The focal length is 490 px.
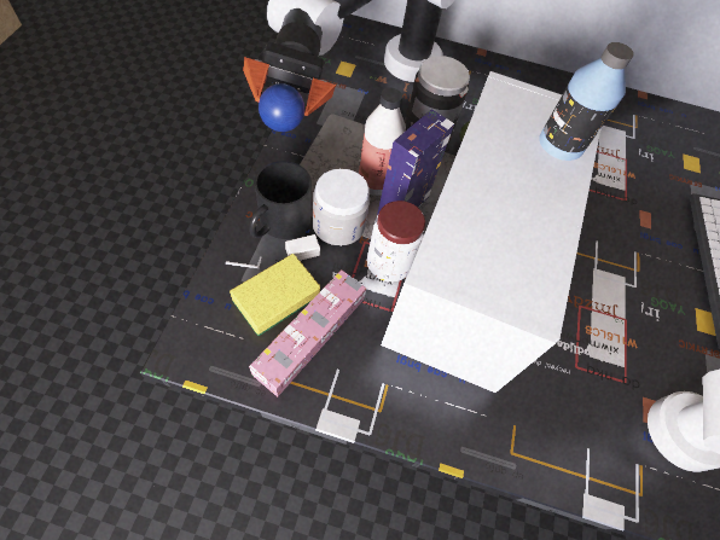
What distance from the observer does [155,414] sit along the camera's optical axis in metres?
1.230

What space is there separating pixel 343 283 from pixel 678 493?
0.515 meters

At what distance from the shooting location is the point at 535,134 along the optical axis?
0.672 metres

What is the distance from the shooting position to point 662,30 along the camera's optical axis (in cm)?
93.2

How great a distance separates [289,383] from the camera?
657mm

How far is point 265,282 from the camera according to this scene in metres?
0.696

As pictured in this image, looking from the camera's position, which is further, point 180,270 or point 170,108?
point 170,108

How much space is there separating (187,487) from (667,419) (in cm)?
100.8

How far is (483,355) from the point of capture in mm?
604

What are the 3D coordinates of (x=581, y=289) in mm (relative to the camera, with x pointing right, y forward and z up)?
(351, 780, -31)

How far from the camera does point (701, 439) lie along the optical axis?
61.9 centimetres

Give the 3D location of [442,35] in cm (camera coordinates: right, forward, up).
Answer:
(18.0, 106.1, 51.0)

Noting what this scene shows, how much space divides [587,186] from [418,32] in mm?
474

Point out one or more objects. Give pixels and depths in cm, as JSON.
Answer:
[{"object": "bottle", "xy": [381, 139], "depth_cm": 71.9}, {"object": "jar", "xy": [439, 90], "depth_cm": 76.7}, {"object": "mug", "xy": [282, 189], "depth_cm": 78.6}, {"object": "ball", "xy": [282, 108], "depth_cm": 67.8}]

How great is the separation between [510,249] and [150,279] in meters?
1.149

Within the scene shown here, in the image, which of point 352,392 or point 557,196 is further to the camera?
point 352,392

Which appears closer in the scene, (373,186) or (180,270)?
(373,186)

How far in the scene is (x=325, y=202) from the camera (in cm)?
69.6
